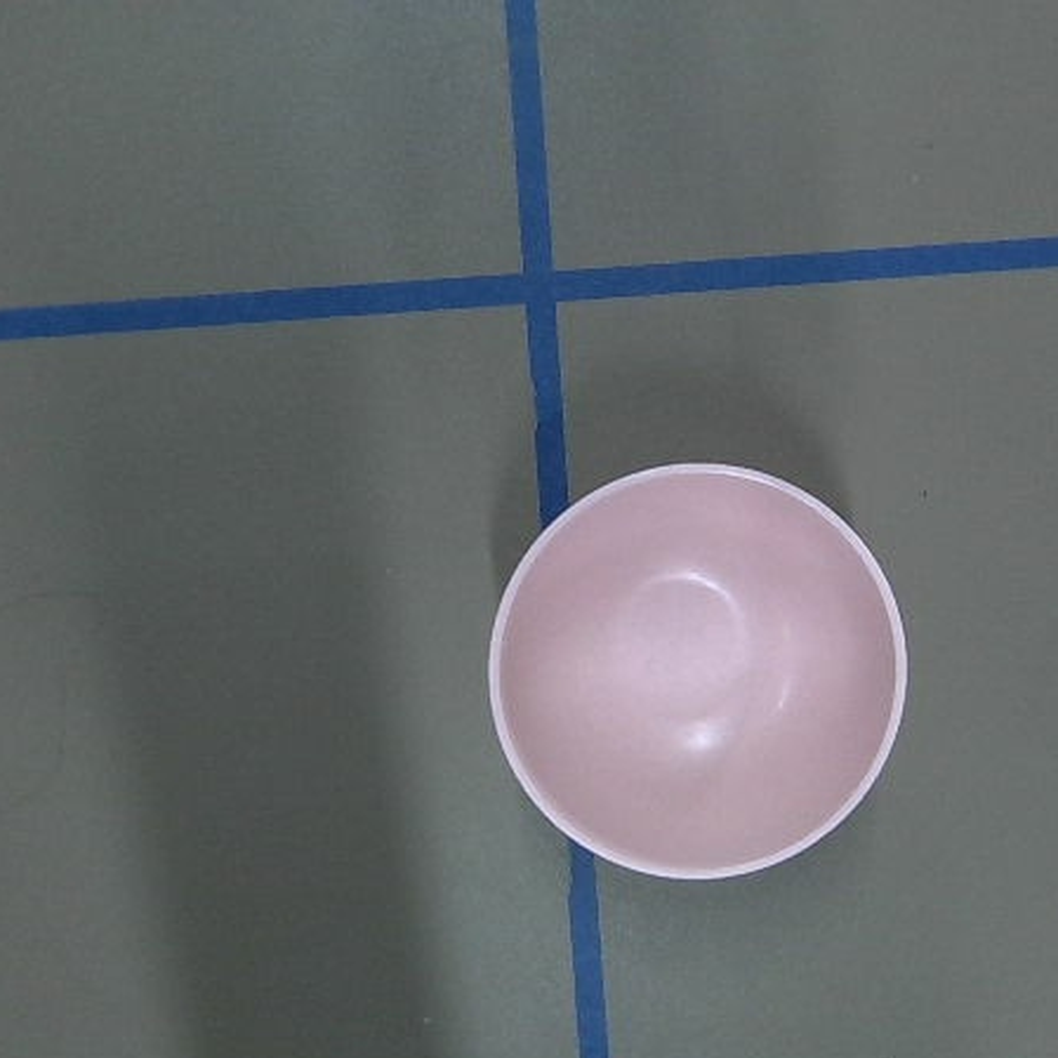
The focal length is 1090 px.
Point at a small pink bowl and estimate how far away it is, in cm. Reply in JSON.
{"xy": [701, 658], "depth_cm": 36.8}
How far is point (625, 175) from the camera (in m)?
0.366
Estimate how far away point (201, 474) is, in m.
0.367
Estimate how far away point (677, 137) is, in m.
0.365
